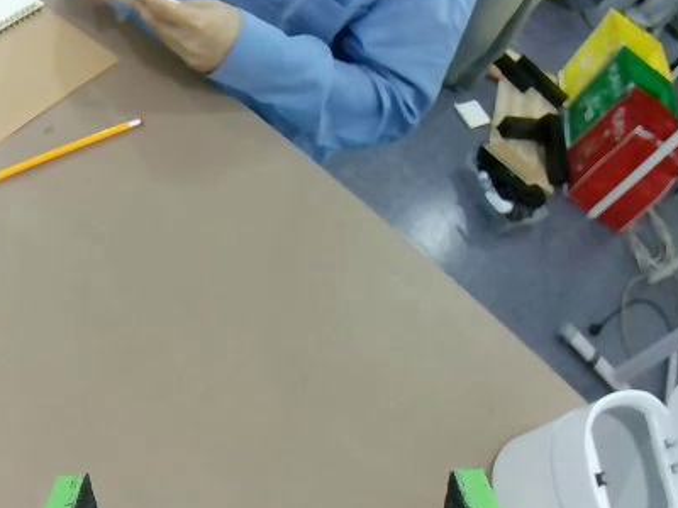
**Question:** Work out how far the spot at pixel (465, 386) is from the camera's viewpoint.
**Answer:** Roughly 59.2 centimeters.

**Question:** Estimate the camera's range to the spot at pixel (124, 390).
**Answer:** Roughly 46.9 centimeters.

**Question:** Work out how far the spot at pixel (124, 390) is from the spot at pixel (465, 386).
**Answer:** Roughly 32.4 centimeters.

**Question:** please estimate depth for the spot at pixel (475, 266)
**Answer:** Roughly 193.2 centimeters.

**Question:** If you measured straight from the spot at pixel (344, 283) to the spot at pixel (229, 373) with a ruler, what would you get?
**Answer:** Roughly 15.1 centimeters.

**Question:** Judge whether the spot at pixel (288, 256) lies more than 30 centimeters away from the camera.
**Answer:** Yes.

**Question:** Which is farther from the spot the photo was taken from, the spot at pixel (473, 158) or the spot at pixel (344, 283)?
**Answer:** The spot at pixel (473, 158).

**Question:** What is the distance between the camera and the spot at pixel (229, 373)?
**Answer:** Roughly 51.1 centimeters.

